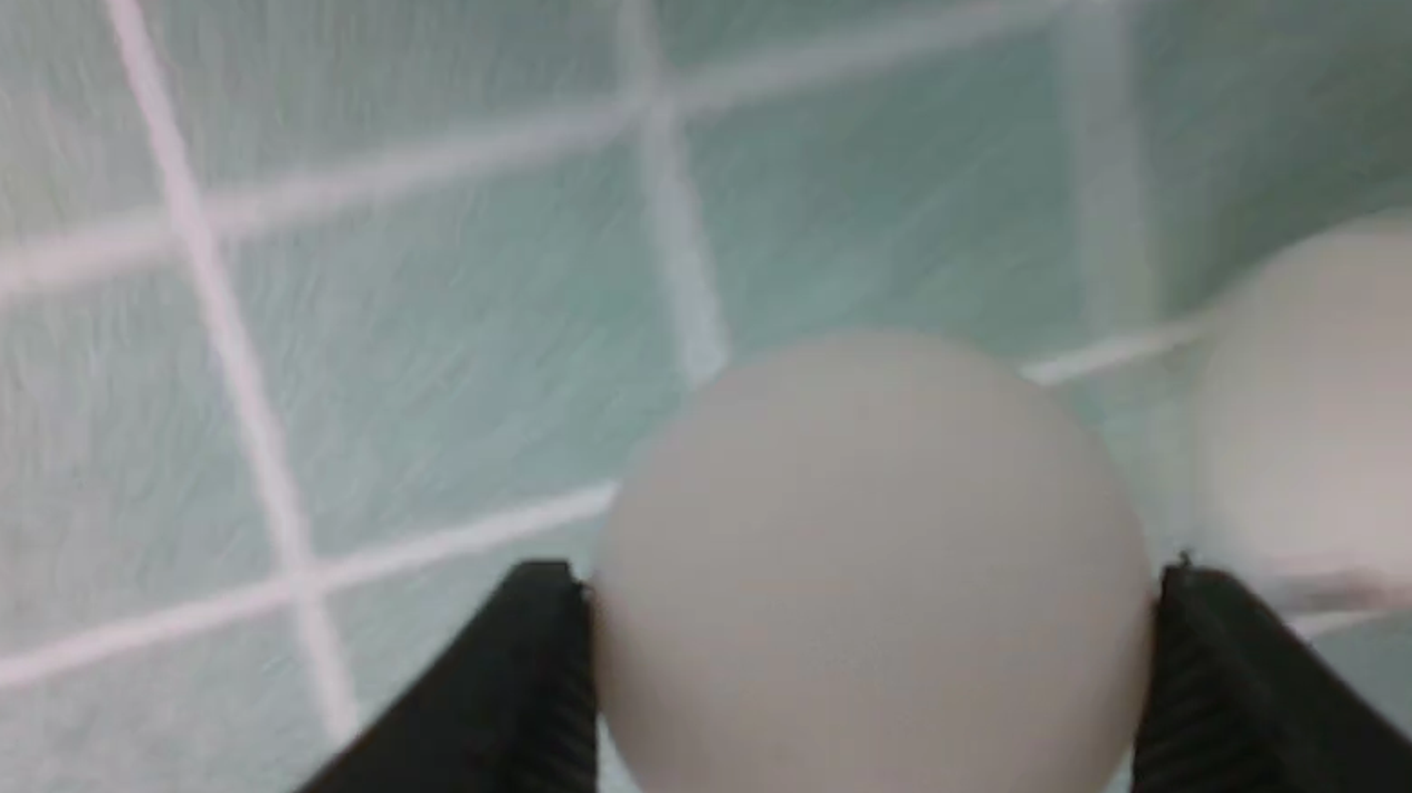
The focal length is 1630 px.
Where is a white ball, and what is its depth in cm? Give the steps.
Position in the image: (877, 574)
Edge pixels: (596, 622), (1150, 622)
Span in pixels = 1150 - 596 = 554 px
True span ≈ 3.7 cm
Depth = focal length × true span / span in pixels = 1630 × 3.7 / 554 = 10.9 cm
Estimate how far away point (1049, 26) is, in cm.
15.7
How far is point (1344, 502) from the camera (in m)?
0.18
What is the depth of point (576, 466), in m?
0.16
